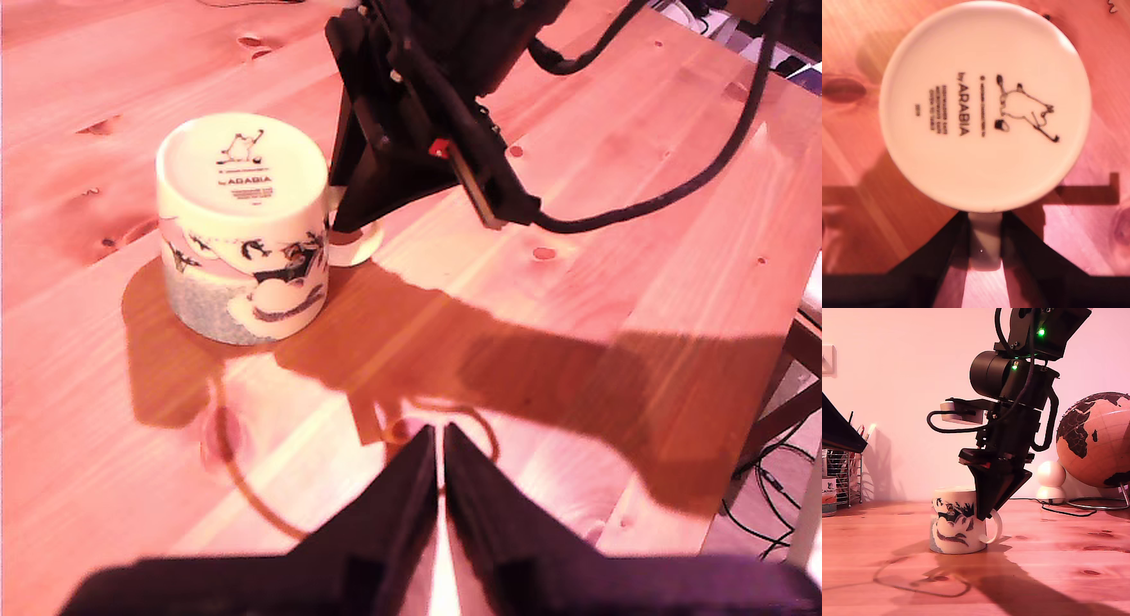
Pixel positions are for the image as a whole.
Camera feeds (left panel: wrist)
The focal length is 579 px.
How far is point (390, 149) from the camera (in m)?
0.22
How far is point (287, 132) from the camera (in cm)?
27.1
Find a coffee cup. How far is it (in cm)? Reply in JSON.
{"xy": [245, 232], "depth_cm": 24.0}
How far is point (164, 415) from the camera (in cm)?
26.6
